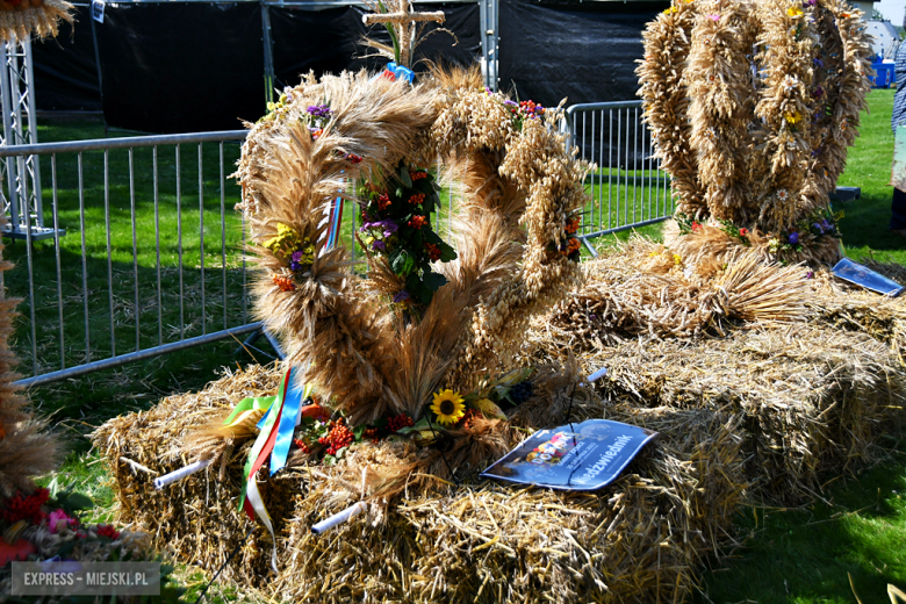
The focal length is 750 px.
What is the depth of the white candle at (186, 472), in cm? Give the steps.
Edges: (154, 486), (212, 458)
Physical span ≈ 25.3 cm
Span in pixels = √((212 - 154)² + (486 - 458)²) = 64 px
Distance = focal length × physical span / span in pixels = 750 × 25.3 / 64 = 296.5 cm
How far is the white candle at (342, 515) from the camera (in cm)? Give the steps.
Edges: (311, 532), (366, 503)
Physical span ≈ 20.9 cm
Span in pixels = √((366 - 311)² + (532 - 503)²) = 62 px
Distance = focal length × physical span / span in pixels = 750 × 20.9 / 62 = 252.8 cm
